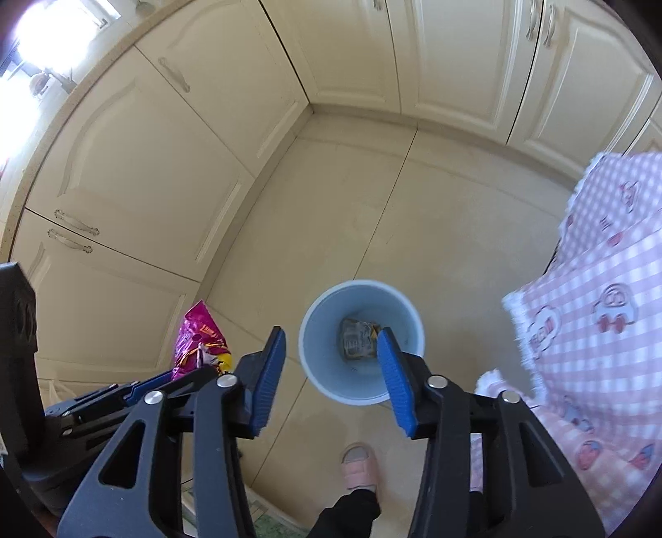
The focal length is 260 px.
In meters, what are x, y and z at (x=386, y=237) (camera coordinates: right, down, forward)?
(0.171, -0.096, 0.773)

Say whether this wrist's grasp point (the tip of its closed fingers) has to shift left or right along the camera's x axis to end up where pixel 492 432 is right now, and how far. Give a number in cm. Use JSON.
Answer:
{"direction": "right", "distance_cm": 5.0}

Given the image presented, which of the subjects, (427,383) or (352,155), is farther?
(352,155)

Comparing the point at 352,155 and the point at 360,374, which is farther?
the point at 352,155

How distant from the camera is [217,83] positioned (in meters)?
0.519

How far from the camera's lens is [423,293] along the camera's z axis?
69.9 cm

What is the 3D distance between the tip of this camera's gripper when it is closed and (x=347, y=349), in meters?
0.555

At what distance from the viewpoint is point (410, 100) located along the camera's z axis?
27.92 inches

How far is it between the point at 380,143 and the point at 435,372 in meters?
0.811

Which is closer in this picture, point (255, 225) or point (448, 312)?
point (448, 312)

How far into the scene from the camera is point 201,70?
17.70 inches

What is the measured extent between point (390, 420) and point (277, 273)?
0.584m

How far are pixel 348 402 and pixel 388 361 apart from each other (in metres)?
0.396

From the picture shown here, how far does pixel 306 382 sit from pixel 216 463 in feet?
2.416

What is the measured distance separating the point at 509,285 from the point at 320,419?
0.701 m

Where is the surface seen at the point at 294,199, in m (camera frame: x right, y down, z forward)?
(-0.134, -0.252, 0.898)

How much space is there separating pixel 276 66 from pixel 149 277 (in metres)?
0.806

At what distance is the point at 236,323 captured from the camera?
0.825m

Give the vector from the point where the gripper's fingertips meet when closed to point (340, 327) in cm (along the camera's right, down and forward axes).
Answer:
(2.2, 12.2, 54.1)

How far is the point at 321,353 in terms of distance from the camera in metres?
0.560

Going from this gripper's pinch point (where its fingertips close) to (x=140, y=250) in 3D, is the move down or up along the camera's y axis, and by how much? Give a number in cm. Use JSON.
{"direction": "up", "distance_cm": 8.6}

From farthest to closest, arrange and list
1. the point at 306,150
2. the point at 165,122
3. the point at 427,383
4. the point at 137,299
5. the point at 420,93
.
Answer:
the point at 306,150
the point at 420,93
the point at 137,299
the point at 165,122
the point at 427,383

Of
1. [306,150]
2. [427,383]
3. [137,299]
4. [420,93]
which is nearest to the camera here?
[427,383]

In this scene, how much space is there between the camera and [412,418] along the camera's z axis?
0.065 metres

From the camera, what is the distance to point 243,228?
3.041 ft

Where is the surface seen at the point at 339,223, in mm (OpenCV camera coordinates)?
(24, -148, 828)

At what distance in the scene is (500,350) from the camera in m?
0.588
